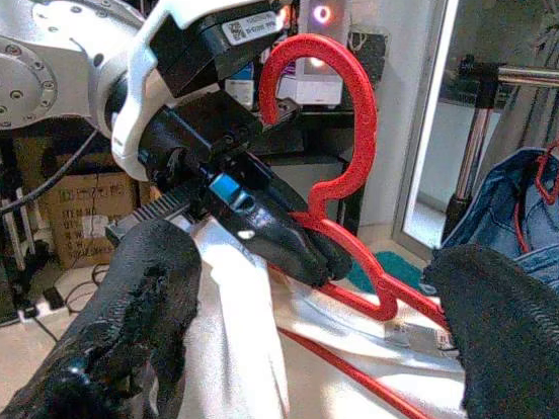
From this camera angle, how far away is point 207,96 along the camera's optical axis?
19.1cm

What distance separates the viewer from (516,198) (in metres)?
0.552

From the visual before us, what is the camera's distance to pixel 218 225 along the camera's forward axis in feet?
0.644

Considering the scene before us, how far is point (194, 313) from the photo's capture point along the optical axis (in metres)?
0.092

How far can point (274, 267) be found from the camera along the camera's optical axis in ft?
0.577

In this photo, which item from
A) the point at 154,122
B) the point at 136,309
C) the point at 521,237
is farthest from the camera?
the point at 521,237

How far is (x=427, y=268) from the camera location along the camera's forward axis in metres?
0.102

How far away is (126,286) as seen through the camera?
6.8 centimetres

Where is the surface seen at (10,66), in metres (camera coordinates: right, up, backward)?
(-0.125, 0.066, -0.192)

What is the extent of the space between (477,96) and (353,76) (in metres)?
0.509

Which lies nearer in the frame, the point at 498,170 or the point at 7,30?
the point at 7,30

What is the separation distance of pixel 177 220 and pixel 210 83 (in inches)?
2.47

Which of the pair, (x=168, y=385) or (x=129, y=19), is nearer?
(x=168, y=385)

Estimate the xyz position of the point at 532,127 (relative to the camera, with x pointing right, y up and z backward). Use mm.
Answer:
(737, 241, -1169)

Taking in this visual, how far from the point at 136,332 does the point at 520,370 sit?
0.063 meters

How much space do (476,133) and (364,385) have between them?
506mm

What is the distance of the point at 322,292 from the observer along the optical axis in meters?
0.170

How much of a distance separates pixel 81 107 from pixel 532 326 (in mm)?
229

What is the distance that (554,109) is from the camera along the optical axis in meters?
1.116

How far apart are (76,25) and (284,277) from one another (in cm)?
16.3

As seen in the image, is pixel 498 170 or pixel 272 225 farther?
pixel 498 170

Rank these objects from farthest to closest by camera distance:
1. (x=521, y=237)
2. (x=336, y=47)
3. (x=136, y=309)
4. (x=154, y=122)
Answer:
(x=521, y=237) > (x=154, y=122) > (x=336, y=47) > (x=136, y=309)

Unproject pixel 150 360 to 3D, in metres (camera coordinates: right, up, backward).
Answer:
(-0.020, -0.024, -0.063)
